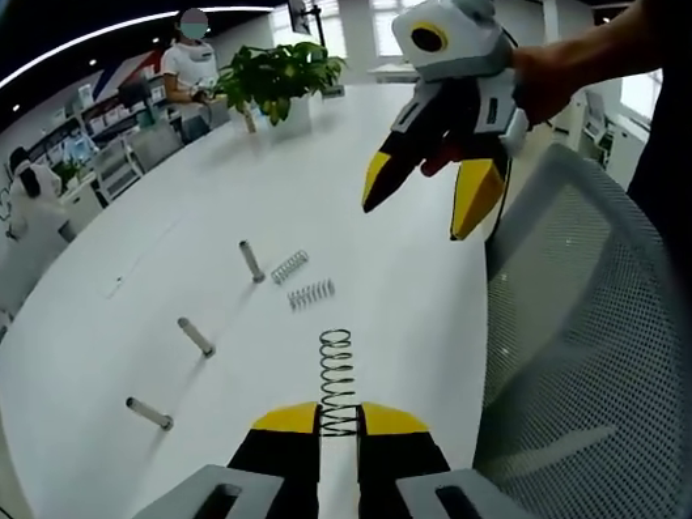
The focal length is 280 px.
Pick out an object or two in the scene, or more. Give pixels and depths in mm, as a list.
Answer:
- potted plant (274, 76): 620 mm

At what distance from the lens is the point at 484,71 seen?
0.141 meters

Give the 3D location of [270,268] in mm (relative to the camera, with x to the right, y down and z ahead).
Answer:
(-98, 11, 349)

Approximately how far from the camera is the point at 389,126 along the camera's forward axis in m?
0.753

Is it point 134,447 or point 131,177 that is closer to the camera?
point 134,447

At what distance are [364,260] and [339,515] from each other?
27.3 centimetres

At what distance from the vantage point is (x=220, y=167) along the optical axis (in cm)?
69.5

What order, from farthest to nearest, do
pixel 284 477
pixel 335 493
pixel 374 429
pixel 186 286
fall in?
1. pixel 186 286
2. pixel 335 493
3. pixel 374 429
4. pixel 284 477

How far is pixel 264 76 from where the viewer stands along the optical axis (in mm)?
616

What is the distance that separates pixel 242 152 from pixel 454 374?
0.808 metres

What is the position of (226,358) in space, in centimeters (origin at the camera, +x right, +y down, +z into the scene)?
(-12.4, 10.1, 25.5)

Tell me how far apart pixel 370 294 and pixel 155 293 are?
1.049 feet

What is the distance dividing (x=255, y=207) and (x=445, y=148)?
0.362 m

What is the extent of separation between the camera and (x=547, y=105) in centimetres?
16.4

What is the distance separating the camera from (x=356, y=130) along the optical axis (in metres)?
0.744

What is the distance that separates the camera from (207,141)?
1.033 metres

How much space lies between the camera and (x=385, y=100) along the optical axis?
1095mm

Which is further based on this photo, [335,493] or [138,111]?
[138,111]
